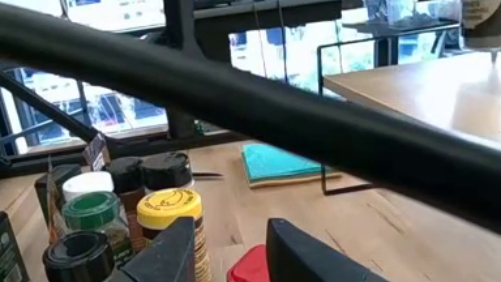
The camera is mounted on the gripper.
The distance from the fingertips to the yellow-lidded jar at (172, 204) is 0.202 m.
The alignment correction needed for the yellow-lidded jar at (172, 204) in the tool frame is 0.025 m to the left and 0.081 m down.
